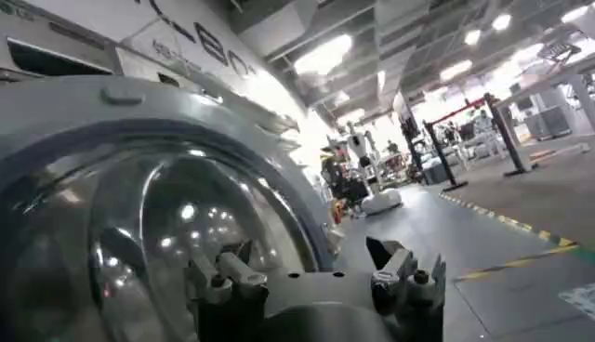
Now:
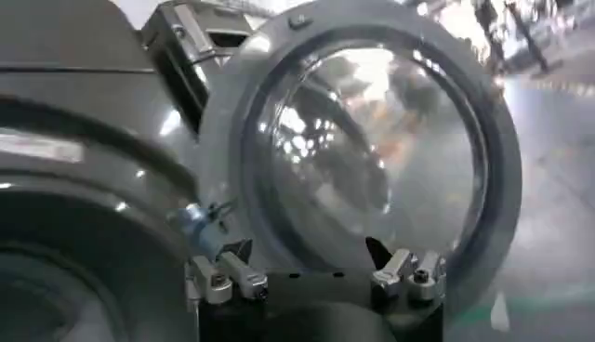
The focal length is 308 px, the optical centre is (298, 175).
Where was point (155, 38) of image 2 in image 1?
out of view
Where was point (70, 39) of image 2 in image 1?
out of view
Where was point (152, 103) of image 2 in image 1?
out of view
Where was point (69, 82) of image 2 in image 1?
out of view
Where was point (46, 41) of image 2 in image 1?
out of view
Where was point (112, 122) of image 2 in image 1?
out of view
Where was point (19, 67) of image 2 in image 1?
out of view
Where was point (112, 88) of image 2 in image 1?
out of view
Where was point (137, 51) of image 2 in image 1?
out of view
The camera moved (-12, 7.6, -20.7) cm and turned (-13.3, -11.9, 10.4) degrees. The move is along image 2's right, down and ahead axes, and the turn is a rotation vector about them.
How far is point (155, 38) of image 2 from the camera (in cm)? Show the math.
Same point in image 1: out of view, so can't triangulate
Estimated depth ≈ 61.7 cm
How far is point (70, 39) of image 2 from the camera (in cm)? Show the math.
Same point in image 1: out of view, so can't triangulate
Estimated depth ≈ 40.6 cm
